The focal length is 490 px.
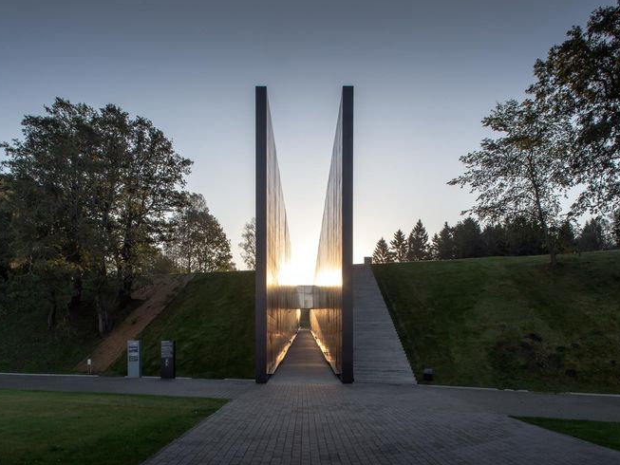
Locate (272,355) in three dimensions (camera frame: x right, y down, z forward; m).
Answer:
(-1.73, 5.75, 22.99)

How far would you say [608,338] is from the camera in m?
23.3

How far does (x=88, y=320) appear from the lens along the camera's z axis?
34.6 meters

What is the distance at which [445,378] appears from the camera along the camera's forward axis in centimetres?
2136

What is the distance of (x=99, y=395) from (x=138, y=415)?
226 inches

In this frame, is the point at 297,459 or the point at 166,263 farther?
the point at 166,263

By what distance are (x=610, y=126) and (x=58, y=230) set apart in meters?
30.2

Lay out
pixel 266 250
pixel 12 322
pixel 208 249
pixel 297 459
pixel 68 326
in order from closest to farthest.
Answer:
pixel 297 459 < pixel 266 250 < pixel 68 326 < pixel 12 322 < pixel 208 249

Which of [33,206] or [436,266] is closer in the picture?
[33,206]

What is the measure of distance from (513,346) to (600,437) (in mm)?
13969

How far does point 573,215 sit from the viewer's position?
27.2 m

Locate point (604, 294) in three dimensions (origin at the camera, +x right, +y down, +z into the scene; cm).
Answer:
(1668, 352, 2811)

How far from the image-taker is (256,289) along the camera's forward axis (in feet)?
65.9

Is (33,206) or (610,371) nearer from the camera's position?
(610,371)

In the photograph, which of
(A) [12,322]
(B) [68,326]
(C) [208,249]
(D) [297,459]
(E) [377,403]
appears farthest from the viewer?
(C) [208,249]

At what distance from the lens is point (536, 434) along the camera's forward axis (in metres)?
10.2

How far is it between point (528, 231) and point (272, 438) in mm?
28795

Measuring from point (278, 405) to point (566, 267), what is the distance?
27268mm

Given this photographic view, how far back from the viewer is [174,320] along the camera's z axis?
103 ft

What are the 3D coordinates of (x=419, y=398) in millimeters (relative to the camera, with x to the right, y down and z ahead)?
(3609, 5480, 16340)

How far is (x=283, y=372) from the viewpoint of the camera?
81.7ft

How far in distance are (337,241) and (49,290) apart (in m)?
18.1

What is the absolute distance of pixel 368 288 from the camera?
3508 cm
